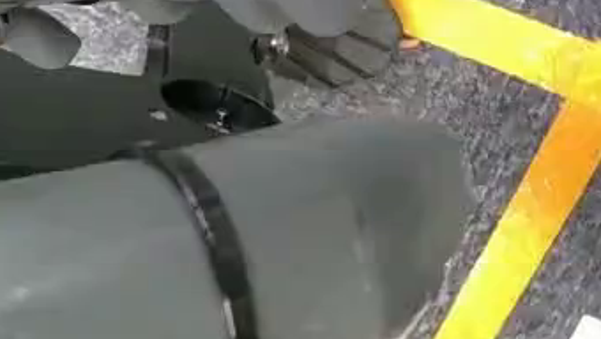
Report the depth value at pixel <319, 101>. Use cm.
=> approx. 69.7 cm
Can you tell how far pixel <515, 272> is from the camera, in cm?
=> approx. 68.6 cm
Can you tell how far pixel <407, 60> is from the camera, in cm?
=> approx. 65.9 cm
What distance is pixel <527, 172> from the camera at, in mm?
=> approx. 659 mm
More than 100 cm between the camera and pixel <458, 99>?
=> no
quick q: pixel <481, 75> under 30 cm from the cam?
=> no
